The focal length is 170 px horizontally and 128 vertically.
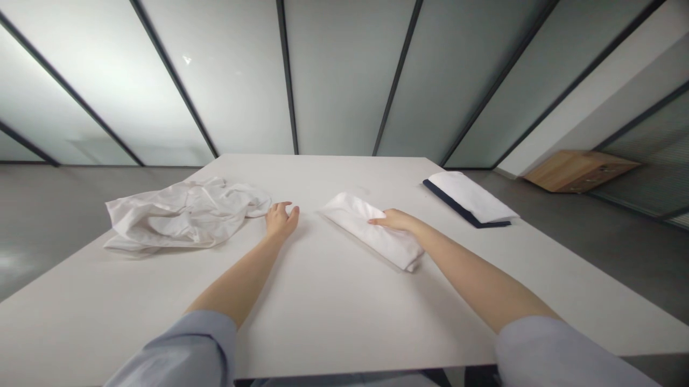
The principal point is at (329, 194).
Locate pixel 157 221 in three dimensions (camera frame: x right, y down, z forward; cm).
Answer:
(-40.0, 8.3, 38.9)

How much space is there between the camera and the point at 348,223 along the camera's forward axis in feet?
1.517

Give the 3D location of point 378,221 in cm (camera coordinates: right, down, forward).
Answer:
(12.9, 9.4, 44.0)

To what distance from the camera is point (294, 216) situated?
1.402ft

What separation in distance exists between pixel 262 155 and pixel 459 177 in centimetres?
88.5

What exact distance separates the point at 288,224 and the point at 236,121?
2.004 m

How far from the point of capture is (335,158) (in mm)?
851

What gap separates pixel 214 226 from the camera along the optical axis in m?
0.430

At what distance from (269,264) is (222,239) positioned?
164 millimetres

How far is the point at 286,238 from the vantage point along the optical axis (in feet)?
1.339

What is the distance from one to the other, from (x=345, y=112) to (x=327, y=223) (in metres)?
1.797

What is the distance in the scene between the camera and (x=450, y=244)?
321 millimetres

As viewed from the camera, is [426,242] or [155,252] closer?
[426,242]

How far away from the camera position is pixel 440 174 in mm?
657

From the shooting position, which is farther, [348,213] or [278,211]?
[348,213]

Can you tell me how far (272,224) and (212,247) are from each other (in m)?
0.162

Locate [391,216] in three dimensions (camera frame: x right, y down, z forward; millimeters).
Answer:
(161, 77, 434)

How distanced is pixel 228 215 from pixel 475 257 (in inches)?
22.60

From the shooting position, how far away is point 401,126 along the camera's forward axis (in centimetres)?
194.6

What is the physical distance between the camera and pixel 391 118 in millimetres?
1855

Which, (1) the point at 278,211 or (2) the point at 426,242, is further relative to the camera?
(1) the point at 278,211
